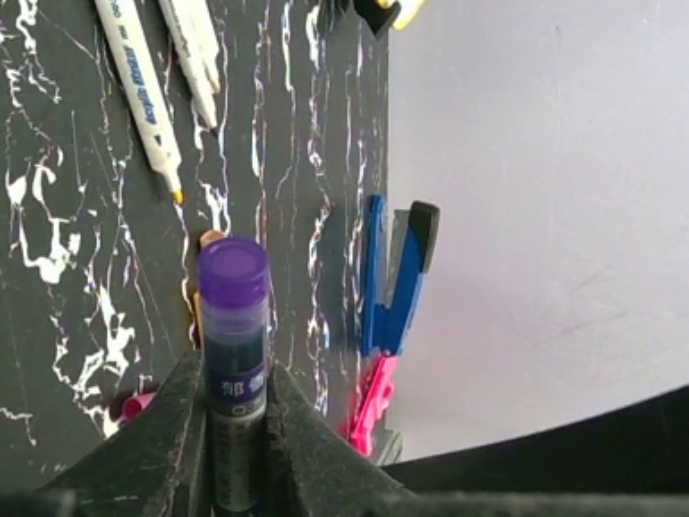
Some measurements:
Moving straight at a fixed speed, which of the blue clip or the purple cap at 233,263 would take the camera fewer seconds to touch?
the purple cap
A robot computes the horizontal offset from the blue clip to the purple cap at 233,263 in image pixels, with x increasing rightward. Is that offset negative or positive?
negative
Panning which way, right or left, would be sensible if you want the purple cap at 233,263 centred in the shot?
left
